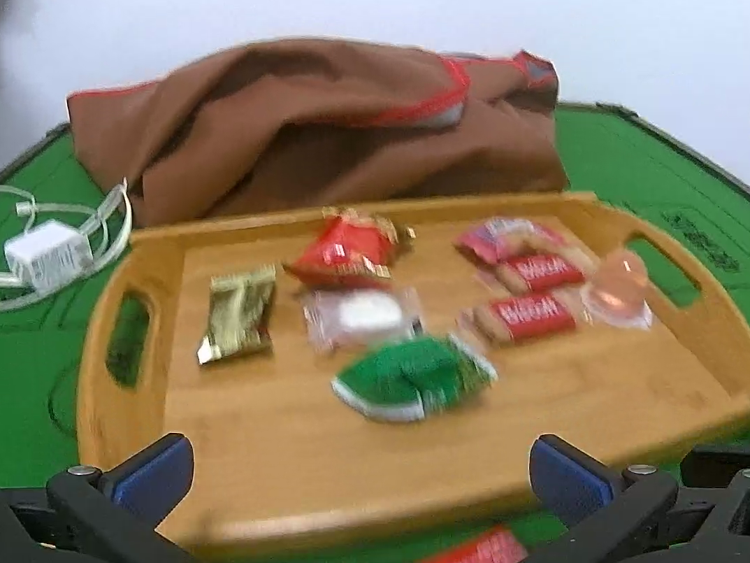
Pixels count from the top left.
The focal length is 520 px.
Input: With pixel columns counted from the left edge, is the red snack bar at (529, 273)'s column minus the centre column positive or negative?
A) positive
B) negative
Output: A
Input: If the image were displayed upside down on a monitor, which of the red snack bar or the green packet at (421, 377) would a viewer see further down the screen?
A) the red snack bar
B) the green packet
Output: A
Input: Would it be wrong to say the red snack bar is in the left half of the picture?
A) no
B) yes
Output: B
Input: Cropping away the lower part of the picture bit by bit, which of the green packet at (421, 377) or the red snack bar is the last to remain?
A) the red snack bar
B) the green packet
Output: A
